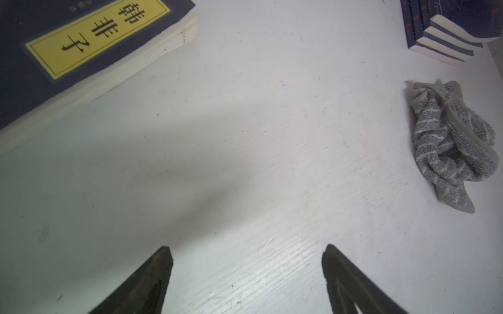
(1) Does the end effector need a leftward or rightward shift to align with the grey fluffy cloth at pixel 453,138?
Solution: right
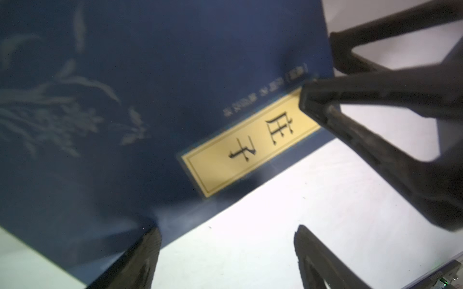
(2) Does the end effector need a leftward or rightward shift to align with the blue cover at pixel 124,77?
Solution: left
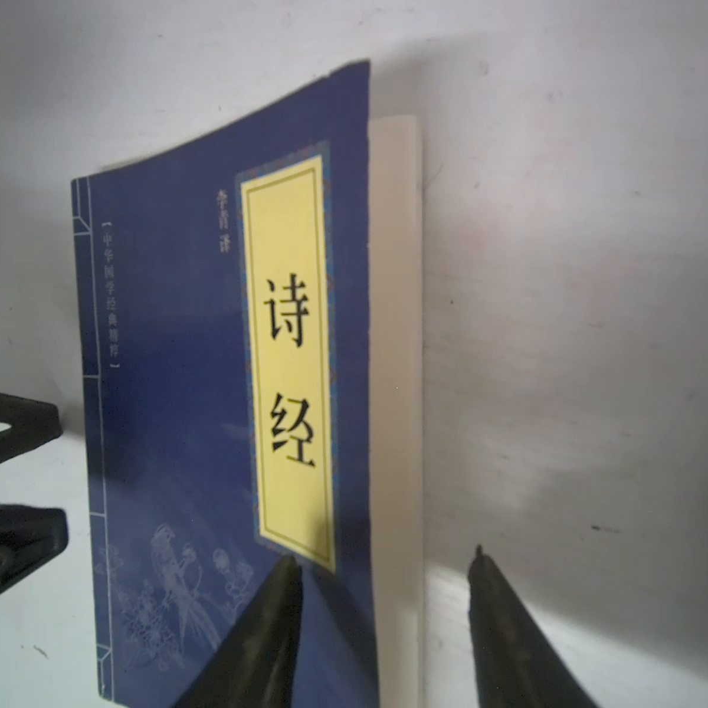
(3) Does the end effector need a leftward or rightward shift to align with the book at pixel 250,239?
Solution: left
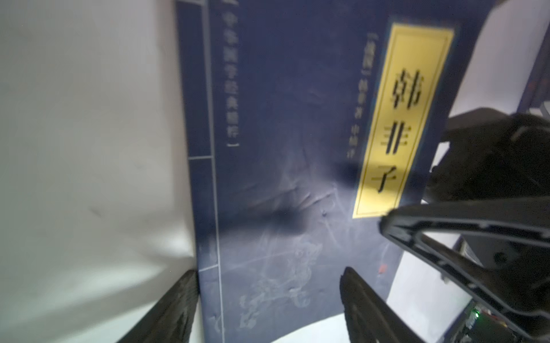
(4) Does the end effector need a leftward or rightward shift to align with the yellow title label?
Solution: right
